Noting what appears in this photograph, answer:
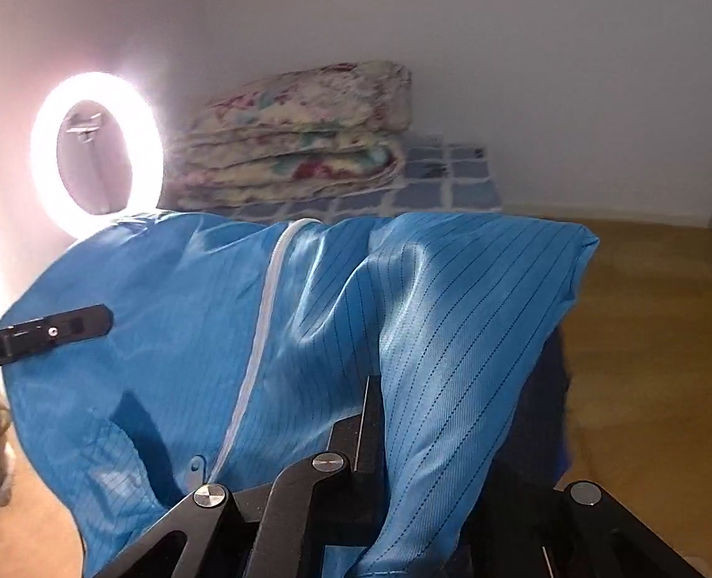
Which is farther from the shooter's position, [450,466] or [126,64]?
[126,64]

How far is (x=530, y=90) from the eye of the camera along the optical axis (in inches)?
43.06

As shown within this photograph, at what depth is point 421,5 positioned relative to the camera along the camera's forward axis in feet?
3.29

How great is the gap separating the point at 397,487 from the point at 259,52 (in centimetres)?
147.5

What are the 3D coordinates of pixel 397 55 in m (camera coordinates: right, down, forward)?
(0.121, -0.787, 1.118)

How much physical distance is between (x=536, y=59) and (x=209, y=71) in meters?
1.17

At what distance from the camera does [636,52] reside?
0.89 meters

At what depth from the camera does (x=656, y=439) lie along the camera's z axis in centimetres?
58.1

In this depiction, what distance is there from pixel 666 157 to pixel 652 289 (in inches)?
23.92

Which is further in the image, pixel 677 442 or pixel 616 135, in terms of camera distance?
pixel 616 135

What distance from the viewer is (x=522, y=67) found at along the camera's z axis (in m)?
1.05

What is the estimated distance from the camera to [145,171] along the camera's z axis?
421 mm

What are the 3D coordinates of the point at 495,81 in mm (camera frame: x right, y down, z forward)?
(453, -709, 1105)

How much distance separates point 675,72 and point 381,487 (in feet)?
5.34

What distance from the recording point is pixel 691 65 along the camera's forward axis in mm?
815

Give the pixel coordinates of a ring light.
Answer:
[96, 152]

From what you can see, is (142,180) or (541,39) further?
(541,39)

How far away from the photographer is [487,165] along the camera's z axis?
3.593 feet
